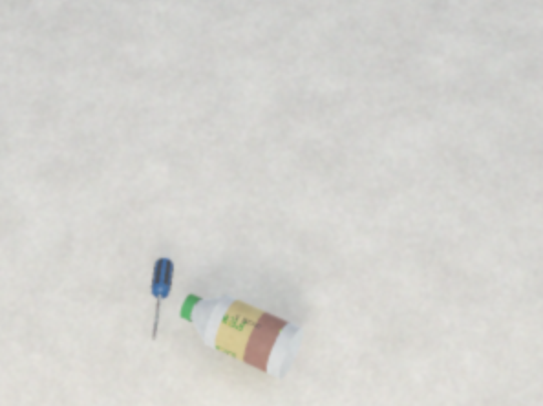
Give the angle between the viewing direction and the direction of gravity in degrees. 40
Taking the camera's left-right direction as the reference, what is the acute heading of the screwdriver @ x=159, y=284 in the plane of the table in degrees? 88
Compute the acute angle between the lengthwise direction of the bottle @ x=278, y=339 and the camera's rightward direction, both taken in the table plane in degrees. 27
